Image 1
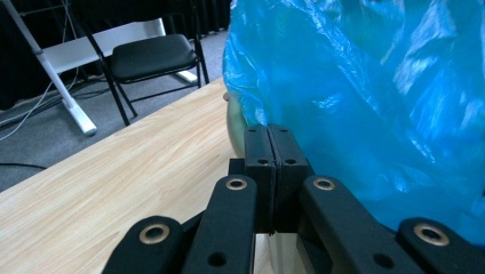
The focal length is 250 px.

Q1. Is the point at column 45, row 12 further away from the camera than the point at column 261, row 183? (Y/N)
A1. Y

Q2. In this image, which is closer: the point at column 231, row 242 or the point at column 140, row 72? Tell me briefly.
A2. The point at column 231, row 242, I think.

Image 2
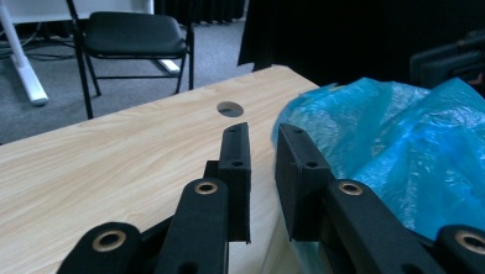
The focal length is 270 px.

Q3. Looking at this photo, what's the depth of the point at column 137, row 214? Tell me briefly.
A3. Somewhere near 30.6 cm.

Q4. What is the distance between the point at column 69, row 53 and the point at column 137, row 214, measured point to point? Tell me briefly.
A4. approx 179.4 cm

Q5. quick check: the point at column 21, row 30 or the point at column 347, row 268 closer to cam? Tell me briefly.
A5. The closer one is the point at column 347, row 268.

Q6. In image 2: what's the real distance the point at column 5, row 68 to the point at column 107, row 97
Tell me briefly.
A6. About 61.4 cm apart.

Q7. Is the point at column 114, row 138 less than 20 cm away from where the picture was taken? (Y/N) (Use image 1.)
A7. N

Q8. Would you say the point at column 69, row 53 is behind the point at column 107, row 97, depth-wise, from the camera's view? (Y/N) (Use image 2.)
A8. Y

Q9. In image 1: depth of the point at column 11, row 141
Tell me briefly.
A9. Depth: 142.9 cm.

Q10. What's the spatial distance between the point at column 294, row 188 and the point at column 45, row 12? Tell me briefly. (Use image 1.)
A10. It comes to 197.5 cm.

